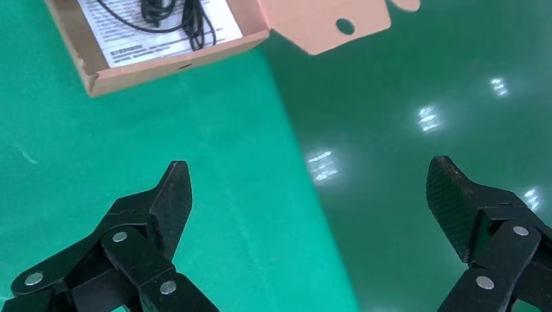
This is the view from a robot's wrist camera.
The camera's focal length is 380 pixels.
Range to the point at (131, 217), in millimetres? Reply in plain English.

The z-distance from the camera to the point at (131, 217) is 111 millimetres.

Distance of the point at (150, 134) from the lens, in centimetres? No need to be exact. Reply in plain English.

The z-distance from the camera to the point at (150, 134) is 37 centimetres.

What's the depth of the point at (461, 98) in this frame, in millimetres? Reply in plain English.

The range from the camera to the point at (461, 98) is 589 millimetres.

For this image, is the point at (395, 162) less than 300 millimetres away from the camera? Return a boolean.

false

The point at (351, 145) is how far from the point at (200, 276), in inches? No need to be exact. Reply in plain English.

The point at (351, 145) lies at a distance from the point at (200, 276) of about 10 inches.

